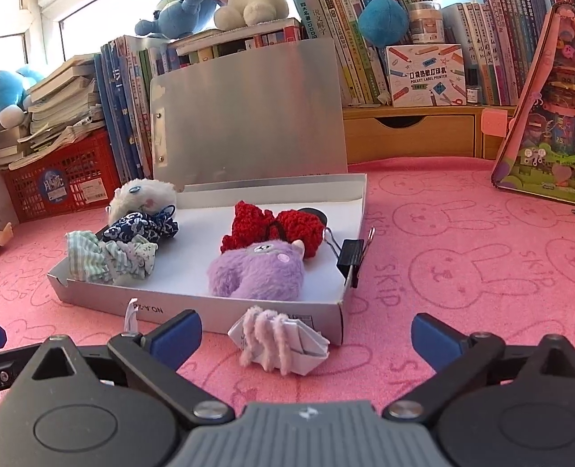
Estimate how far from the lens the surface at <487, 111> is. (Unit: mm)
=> 368
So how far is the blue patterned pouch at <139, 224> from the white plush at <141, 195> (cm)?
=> 4.6
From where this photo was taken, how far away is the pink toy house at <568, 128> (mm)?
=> 275
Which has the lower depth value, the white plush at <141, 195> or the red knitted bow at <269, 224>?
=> red knitted bow
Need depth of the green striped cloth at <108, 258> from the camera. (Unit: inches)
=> 10.9
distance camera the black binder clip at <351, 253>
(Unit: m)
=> 0.228
